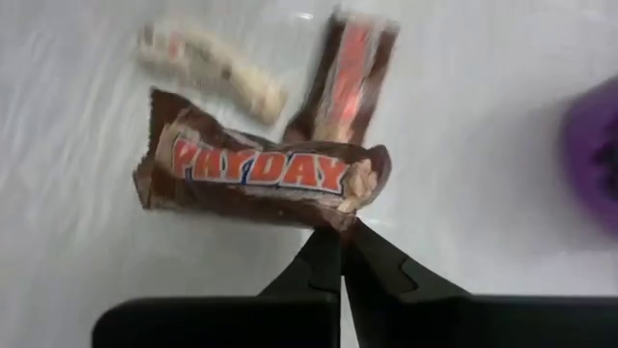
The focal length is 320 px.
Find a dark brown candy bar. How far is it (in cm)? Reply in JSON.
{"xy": [215, 169], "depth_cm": 9.9}
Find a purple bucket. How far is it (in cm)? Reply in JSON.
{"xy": [591, 127], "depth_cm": 17.9}
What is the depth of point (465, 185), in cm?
18.7
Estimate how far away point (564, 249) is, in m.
0.195
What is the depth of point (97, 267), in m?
0.133
